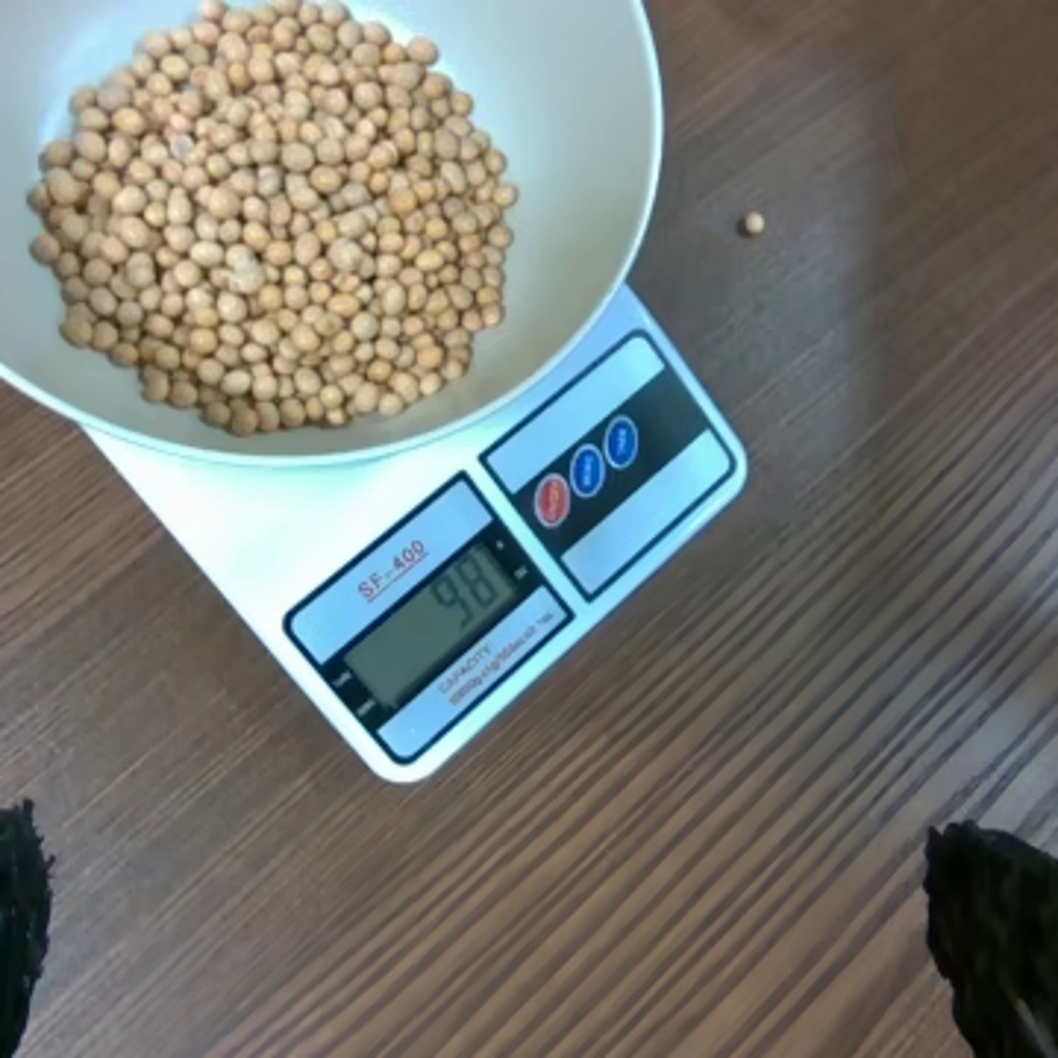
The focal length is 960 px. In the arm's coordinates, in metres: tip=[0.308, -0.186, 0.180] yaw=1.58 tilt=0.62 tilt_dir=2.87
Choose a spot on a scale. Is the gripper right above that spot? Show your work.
Scale: at (421, 571)
Going straight down, the gripper lands at: (383, 737)
Offset right in the image ≈ 0.009 m
Offset up in the image ≈ 0.046 m
Image right, in the arm's axes = (cos(yaw), sin(yaw)) = (cos(1.58), sin(1.58)) = (-0.009, 1.000)
Image up, in the arm's axes = (-sin(yaw), cos(yaw)) = (-1.000, -0.009)
Move = offset right × image right + offset up × image up = 0.009 × (-0.009, 1.000) + 0.046 × (-1.000, -0.009) = (-0.046, 0.009) m
New position = tip + move = (0.308, -0.186) + (-0.046, 0.009) = (0.262, -0.177) m
Length of the move = √((-0.046)² + 0.009²) = 0.047 m
Lined up (within 0.02 m)? 0.047 ≥ 0.02, so no
